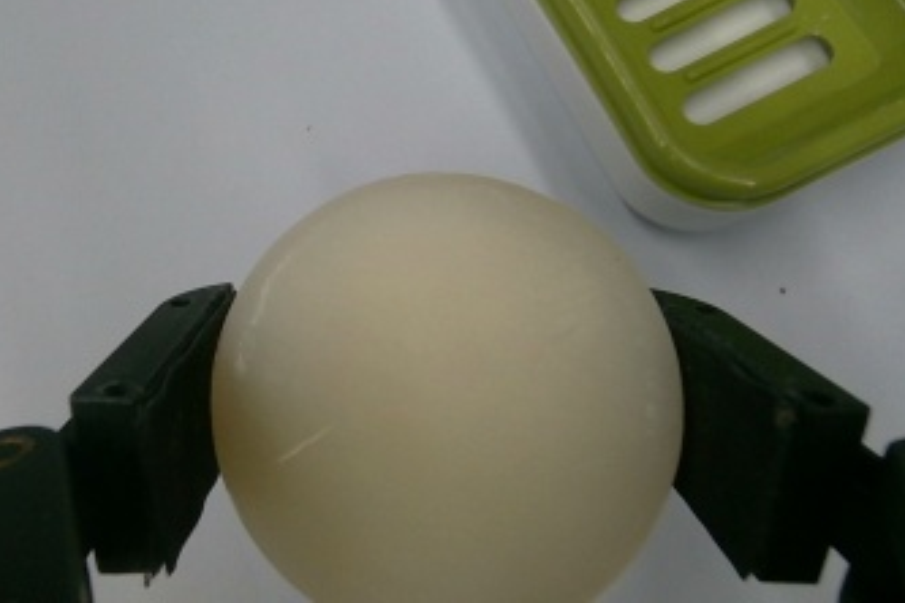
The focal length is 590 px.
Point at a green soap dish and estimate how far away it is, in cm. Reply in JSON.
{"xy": [762, 63], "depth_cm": 16.1}
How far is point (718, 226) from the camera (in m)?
0.148
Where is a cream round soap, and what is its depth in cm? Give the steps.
Location: (449, 397)
Endpoints: (213, 388), (678, 388)
Size in pixels = 678 - 213 = 465 px
Actual size ≈ 6.2 cm
Depth = focal length × actual size / size in pixels = 590 × 6.2 / 465 = 7.9 cm
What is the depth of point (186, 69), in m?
0.187
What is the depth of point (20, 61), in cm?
19.6
